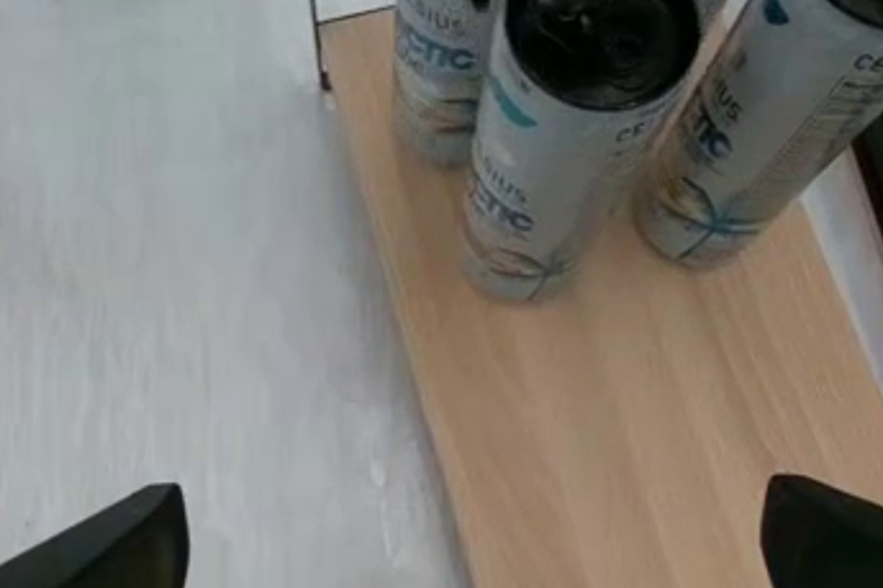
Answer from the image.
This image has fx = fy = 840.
Input: Judging by the photo, are the gripper fingertips left of the label @ (x=555, y=150) or right of it?
Output: Left.
Input: As seen in this image, should the gripper go up or down to move away from the label @ (x=555, y=150)?
Output: Down.
